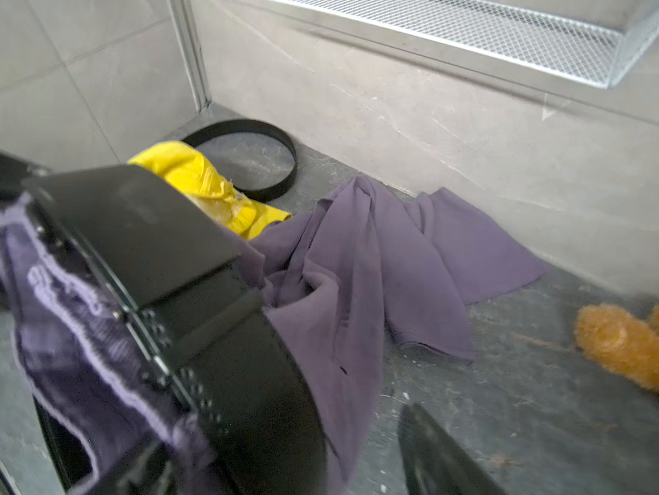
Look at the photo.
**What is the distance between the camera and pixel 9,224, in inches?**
Somewhere near 3.4 inches.

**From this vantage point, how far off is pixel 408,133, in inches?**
Close to 21.6 inches.

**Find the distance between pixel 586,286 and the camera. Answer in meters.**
Roughly 0.526 meters.

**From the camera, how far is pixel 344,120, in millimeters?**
The depth is 602 millimeters.

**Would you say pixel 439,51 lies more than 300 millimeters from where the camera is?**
Yep

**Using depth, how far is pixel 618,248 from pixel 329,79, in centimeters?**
54.1 centimeters

